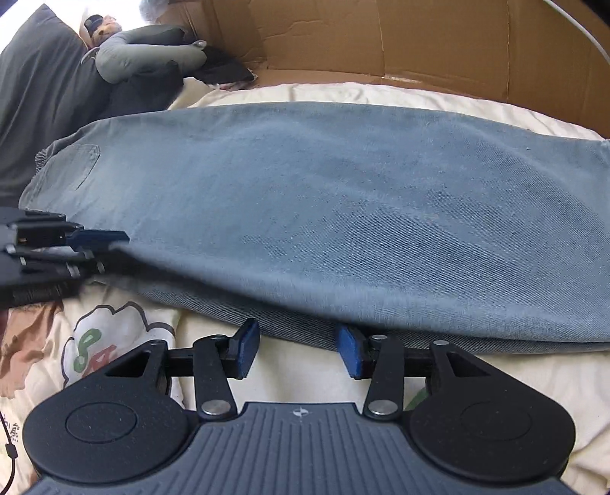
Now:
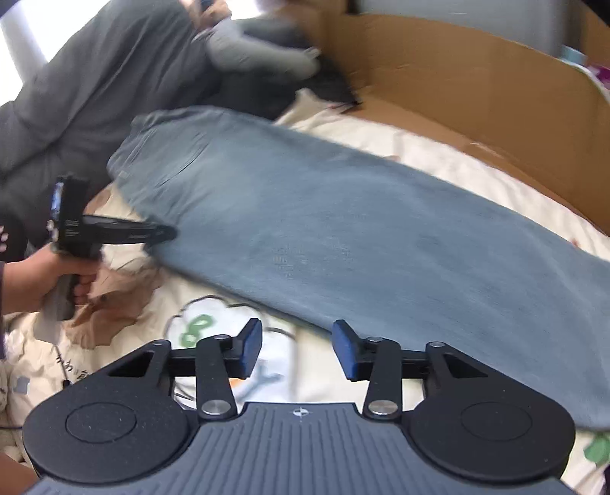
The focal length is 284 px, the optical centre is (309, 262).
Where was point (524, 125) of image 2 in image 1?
[430, 40]
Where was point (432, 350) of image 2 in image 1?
on the gripper
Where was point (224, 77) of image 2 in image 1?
[112, 88]
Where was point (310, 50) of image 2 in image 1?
[197, 43]
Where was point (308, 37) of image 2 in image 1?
[195, 35]
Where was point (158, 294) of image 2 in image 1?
[57, 319]
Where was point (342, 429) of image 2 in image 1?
on the gripper
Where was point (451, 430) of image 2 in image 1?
on the gripper
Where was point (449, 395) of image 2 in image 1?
on the gripper
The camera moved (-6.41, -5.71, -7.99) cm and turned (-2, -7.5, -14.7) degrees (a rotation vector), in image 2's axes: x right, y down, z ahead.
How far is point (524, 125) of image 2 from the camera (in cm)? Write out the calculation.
Same point in image 1: (430, 40)
Lens distortion: too large to triangulate
Depth ≈ 35.7 cm
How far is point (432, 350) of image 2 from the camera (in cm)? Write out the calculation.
Same point in image 1: it moves with the camera, so can't triangulate
Depth ≈ 8.4 cm
